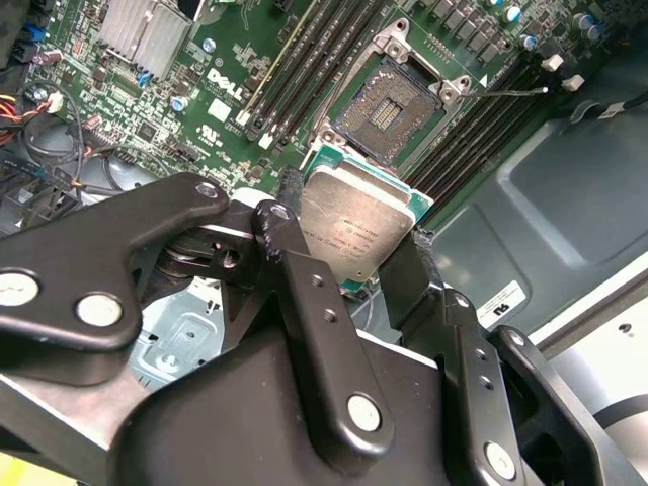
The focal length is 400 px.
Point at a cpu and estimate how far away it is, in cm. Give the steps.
Pixel: (353, 228)
Edges: (303, 174), (394, 251)
Size in pixels = √((394 − 303)² + (251 − 174)²) = 119 px
Real size ≈ 4.4 cm
Depth = focal length × real size ÷ size in pixels = 400 × 4.4 ÷ 119 = 14.8 cm
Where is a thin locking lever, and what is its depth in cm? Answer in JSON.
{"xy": [511, 91], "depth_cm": 26.5}
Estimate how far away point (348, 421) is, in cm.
6.1
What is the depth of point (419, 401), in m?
0.082
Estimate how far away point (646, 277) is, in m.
0.160
